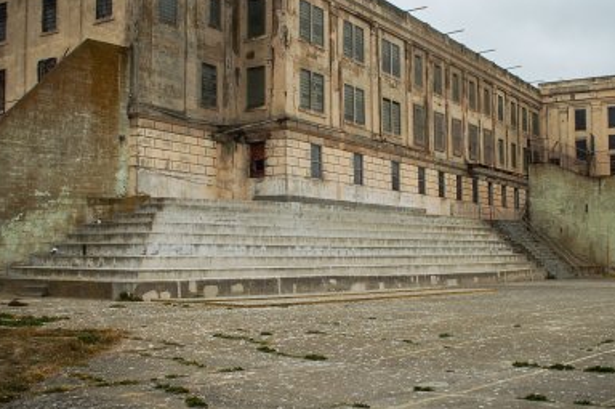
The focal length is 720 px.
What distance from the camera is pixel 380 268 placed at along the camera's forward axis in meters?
23.3

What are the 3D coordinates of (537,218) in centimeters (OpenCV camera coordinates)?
(1144, 72, 3532)

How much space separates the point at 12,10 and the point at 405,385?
30.4 metres

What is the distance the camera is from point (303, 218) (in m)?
25.2

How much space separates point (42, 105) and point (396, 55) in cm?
2309

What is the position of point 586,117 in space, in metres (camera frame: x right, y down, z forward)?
(24.63, -7.64, 62.33)

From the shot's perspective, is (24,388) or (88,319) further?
(88,319)

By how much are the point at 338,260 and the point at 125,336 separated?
12.7m

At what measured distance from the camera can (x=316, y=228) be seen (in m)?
24.8

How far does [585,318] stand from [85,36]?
23564 millimetres

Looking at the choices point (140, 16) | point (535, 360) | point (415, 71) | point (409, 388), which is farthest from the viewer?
point (415, 71)

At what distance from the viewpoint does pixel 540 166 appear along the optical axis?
116ft

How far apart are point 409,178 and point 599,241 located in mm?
11464

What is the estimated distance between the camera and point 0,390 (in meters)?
6.64

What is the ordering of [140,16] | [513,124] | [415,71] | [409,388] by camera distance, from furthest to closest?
[513,124] > [415,71] > [140,16] > [409,388]

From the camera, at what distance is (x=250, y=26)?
33.2 meters

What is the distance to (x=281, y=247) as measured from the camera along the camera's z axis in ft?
70.7

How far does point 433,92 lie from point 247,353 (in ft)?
120

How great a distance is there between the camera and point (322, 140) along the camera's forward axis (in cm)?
3377

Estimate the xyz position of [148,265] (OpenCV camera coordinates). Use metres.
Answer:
(-3.80, 1.46, 17.71)

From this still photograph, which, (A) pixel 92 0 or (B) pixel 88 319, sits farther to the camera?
(A) pixel 92 0

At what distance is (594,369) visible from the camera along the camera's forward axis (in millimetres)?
7316

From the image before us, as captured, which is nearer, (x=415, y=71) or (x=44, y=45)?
(x=44, y=45)
